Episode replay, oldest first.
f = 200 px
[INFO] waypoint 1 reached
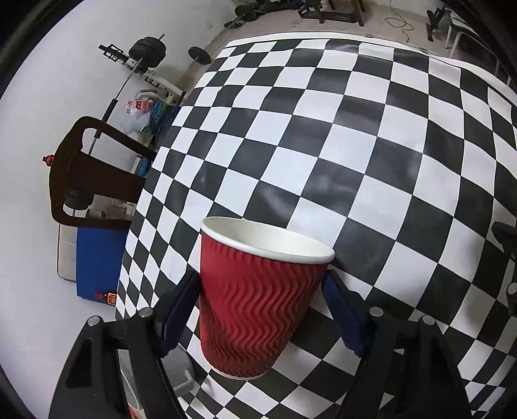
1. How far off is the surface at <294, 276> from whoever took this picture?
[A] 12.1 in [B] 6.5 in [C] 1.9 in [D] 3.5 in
[D] 3.5 in
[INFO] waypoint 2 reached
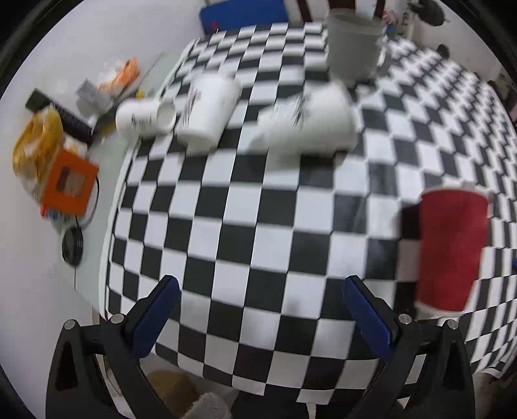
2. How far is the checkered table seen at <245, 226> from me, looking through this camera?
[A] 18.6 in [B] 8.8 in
[B] 8.8 in
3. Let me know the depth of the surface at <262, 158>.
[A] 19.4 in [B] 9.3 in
[B] 9.3 in
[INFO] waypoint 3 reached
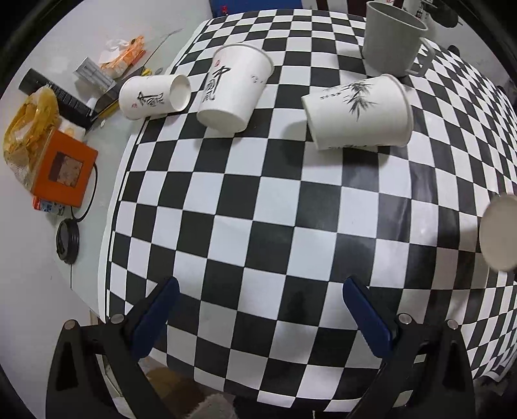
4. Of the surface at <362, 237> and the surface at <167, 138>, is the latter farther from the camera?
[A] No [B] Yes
[B] Yes
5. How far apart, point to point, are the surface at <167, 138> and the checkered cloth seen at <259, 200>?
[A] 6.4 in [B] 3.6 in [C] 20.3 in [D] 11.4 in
[A] 6.4 in
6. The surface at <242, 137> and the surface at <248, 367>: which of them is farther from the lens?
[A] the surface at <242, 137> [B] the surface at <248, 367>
[A] the surface at <242, 137>
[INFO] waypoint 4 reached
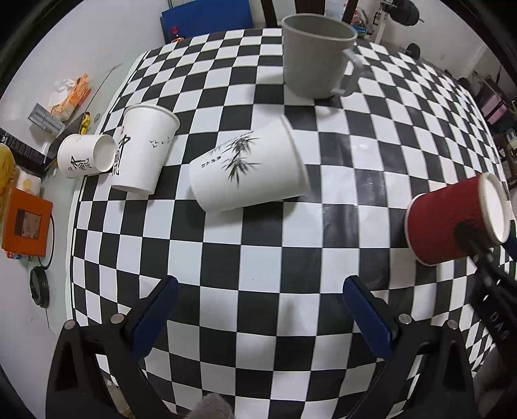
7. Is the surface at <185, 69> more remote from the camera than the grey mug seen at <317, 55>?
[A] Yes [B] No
[A] Yes
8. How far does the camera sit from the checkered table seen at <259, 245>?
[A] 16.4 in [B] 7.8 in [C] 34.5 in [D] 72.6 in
[B] 7.8 in
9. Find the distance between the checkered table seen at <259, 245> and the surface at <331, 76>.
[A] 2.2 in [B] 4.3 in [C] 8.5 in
[C] 8.5 in
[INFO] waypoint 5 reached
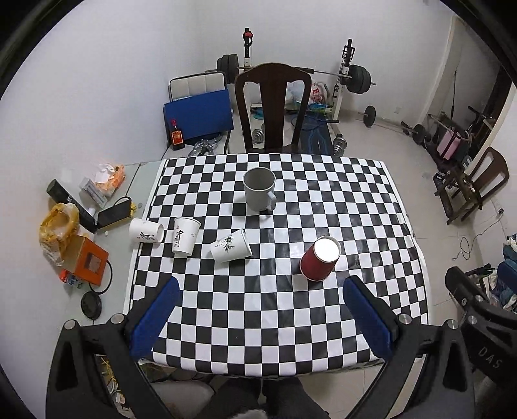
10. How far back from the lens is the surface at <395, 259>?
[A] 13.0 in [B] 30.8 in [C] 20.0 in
[C] 20.0 in
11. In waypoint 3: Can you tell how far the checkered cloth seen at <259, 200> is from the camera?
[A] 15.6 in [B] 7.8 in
[B] 7.8 in
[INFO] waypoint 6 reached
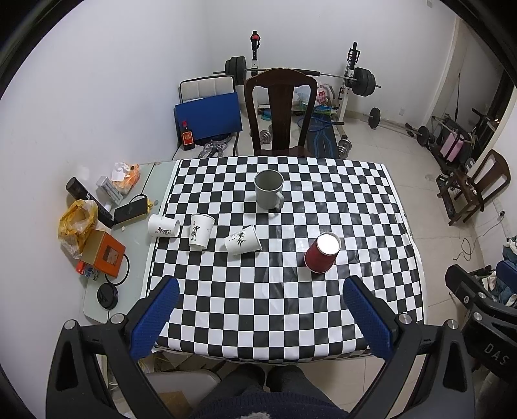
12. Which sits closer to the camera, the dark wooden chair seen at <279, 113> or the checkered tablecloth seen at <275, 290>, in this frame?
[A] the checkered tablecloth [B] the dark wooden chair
[A] the checkered tablecloth
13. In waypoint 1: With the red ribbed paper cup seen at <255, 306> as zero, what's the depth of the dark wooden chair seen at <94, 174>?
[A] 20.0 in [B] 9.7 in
[A] 20.0 in
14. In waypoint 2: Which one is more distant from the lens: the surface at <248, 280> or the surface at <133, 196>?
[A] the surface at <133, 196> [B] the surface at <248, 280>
[A] the surface at <133, 196>
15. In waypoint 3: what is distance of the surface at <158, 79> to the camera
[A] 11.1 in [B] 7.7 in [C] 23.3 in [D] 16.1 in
[B] 7.7 in
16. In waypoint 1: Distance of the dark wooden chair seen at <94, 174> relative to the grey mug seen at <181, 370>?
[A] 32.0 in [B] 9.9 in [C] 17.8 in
[A] 32.0 in
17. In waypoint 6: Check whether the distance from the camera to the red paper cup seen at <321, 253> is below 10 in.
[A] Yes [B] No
[B] No
